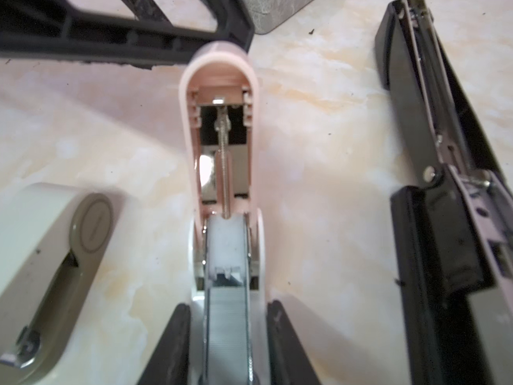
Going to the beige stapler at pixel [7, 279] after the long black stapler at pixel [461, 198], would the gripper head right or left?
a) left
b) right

a

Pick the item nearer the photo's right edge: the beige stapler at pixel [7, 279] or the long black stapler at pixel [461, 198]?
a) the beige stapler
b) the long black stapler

b

